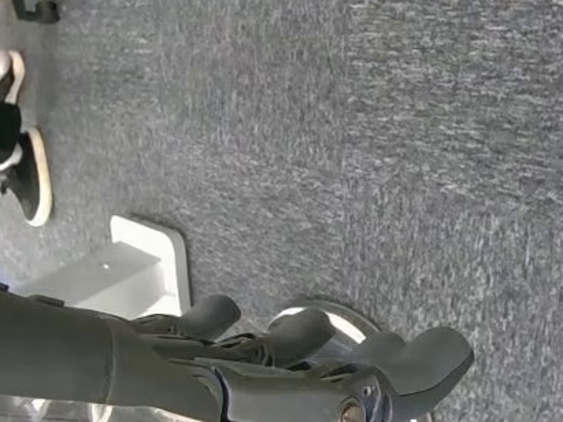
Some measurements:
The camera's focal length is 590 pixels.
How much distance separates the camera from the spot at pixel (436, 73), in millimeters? 693mm or so.
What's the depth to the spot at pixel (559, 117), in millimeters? That's 597mm.
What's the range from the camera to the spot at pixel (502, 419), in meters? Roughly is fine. Somewhere near 0.71m.
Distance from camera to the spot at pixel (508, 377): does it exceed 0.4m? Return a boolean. true
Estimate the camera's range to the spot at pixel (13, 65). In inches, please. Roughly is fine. That's 65in.
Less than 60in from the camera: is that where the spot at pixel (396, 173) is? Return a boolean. true
